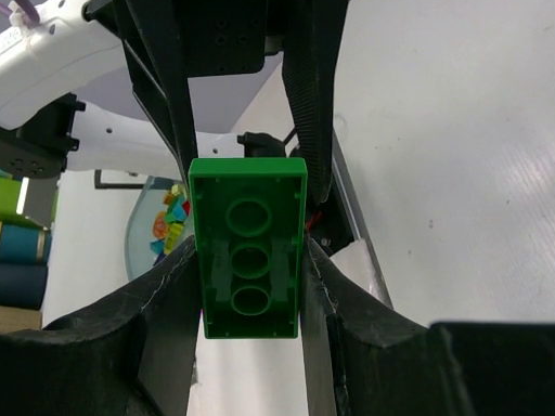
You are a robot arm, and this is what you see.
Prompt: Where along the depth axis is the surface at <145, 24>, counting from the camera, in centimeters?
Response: 13.1 centimeters.

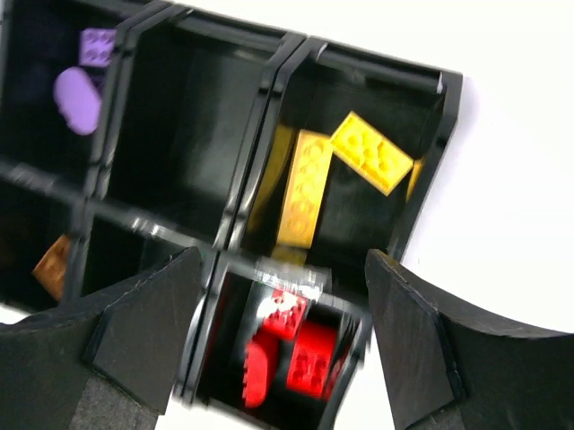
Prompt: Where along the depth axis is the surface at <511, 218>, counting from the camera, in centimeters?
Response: 28.6 centimeters.

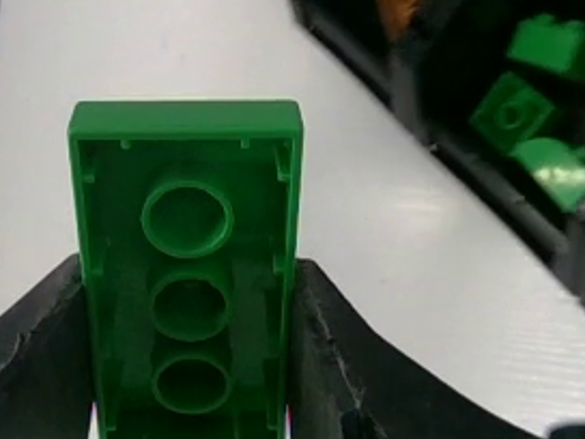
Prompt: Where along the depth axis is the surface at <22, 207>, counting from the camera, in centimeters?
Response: 75.7 centimeters.

